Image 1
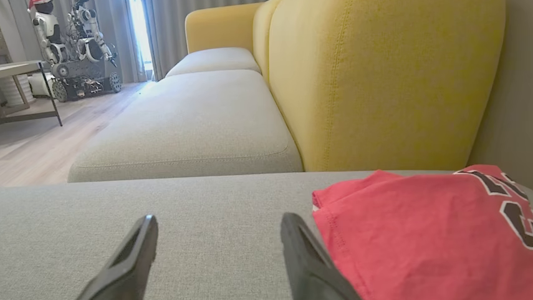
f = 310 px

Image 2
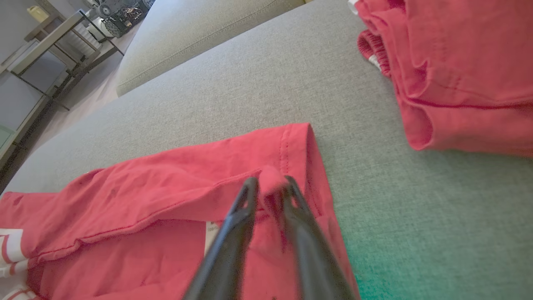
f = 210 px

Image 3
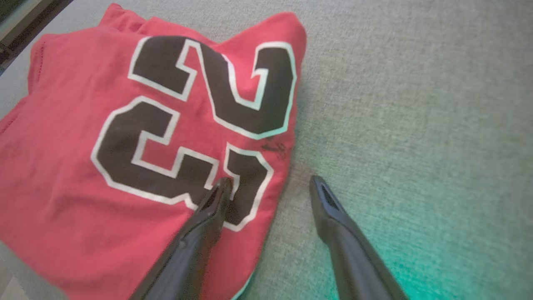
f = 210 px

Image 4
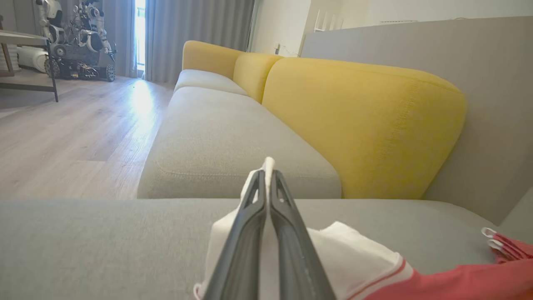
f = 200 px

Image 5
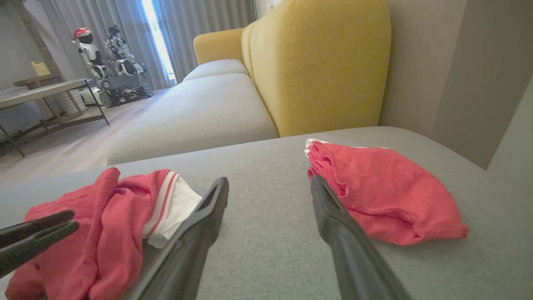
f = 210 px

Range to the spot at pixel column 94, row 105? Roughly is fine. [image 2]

1582 millimeters

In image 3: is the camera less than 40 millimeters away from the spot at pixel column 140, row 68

no

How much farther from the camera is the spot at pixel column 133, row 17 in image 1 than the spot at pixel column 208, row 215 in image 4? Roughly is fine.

3224 millimeters

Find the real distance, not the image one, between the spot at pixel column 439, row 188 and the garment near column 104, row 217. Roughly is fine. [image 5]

370 millimeters

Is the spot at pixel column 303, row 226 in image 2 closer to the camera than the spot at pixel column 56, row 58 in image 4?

yes

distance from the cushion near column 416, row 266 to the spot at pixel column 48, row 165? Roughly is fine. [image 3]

183 millimeters

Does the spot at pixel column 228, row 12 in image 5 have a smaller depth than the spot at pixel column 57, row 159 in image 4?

no

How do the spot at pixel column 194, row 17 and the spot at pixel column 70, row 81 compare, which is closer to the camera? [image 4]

the spot at pixel column 70, row 81

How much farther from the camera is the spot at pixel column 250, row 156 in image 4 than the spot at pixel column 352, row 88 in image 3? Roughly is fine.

457 millimeters

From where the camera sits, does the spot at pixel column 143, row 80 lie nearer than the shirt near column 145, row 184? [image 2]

no

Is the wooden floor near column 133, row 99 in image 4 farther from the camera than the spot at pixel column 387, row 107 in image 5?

yes

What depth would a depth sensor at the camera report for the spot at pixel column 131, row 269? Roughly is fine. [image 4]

201 millimeters

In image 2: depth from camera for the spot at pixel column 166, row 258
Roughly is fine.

145 millimeters

